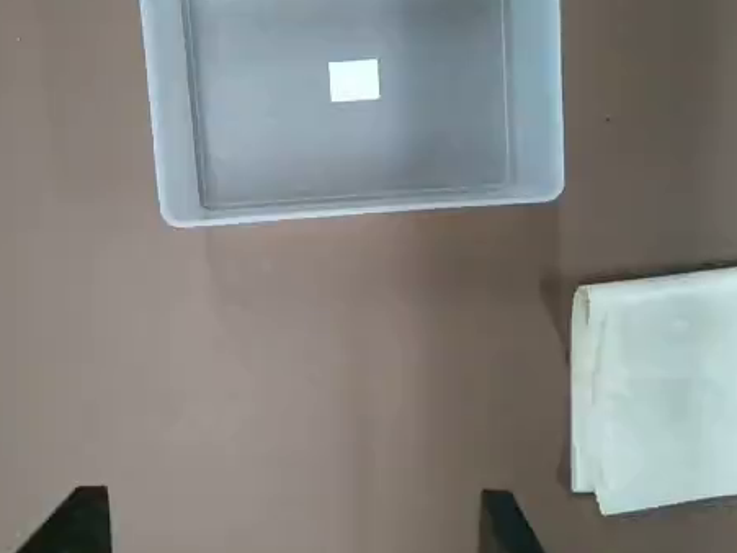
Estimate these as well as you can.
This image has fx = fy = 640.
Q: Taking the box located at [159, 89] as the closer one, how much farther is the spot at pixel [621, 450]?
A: about 12.2 centimetres
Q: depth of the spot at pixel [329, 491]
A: about 63.1 centimetres
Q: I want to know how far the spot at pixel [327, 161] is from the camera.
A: about 60.2 centimetres
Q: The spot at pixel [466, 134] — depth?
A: about 60.8 centimetres
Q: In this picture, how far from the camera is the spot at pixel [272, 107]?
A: about 59.3 centimetres
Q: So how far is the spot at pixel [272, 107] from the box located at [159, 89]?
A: about 11.7 centimetres
